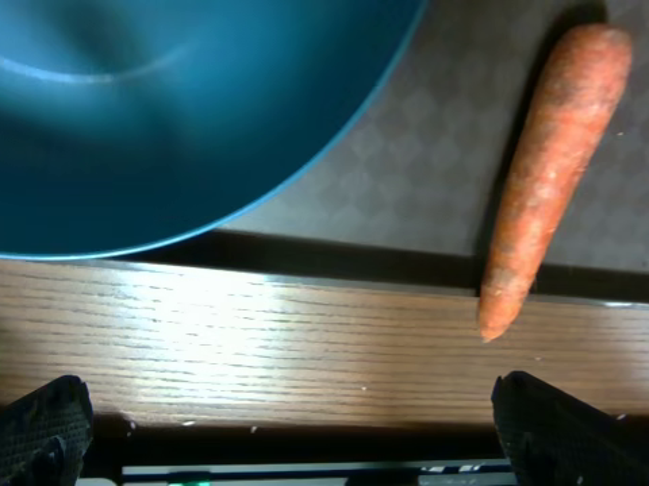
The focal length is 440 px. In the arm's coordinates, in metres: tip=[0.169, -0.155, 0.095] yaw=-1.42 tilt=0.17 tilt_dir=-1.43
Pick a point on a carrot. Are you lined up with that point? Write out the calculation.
Carrot: pixel (584, 76)
Where the gripper would land: (244, 215)
Gap right in the image ≈ 0.121 m
Gap up in the image ≈ 0.059 m
Image right, in the arm's axes = (cos(yaw), sin(yaw)) = (cos(-1.42), sin(-1.42)) = (0.150, -0.989)
Image up, in the arm's axes = (-sin(yaw), cos(yaw)) = (0.989, 0.150)
Move = gap right · image right + gap up · image up = 0.121 · (0.150, -0.989) + 0.059 · (0.989, 0.150) = (0.077, -0.111) m
Goal = tip + move = (0.169, -0.155) + (0.077, -0.111) = (0.246, -0.266) m
Distance to move = √(0.077² + (-0.111)²) = 0.135 m
Lined up (within 0.02 m)? 0.135 ≥ 0.02, so no
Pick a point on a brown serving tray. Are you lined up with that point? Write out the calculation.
Brown serving tray: pixel (383, 218)
Where the gripper would land: (244, 215)
Gap right in the image ≈ 0.062 m
Gap up in the image ≈ -0.004 m
Image right, in the arm's axes = (cos(yaw), sin(yaw)) = (cos(-1.42), sin(-1.42)) = (0.150, -0.989)
Image up, in the arm's axes = (-sin(yaw), cos(yaw)) = (0.989, 0.150)
Move = gap right · image right + gap up · image up = 0.062 · (0.150, -0.989) + (-0.004) · (0.989, 0.150) = (0.005, -0.062) m
Goal = tip + move = (0.169, -0.155) + (0.005, -0.062) = (0.174, -0.217) m
Distance to move = √(0.005² + (-0.062)²) = 0.062 m
Lined up (within 0.02 m)? 0.062 ≥ 0.02, so no
